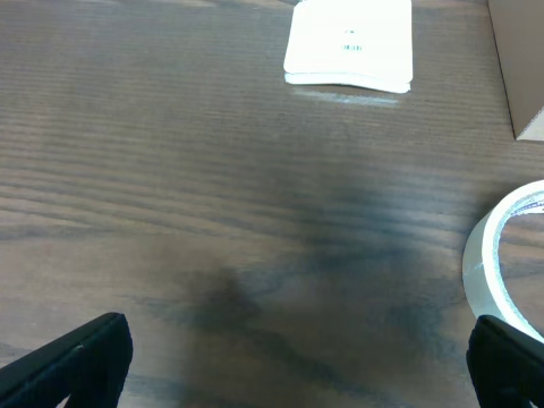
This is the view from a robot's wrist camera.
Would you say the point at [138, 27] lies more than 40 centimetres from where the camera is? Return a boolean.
False
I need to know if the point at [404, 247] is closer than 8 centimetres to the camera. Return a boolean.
False
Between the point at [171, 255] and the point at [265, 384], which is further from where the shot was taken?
point at [171, 255]
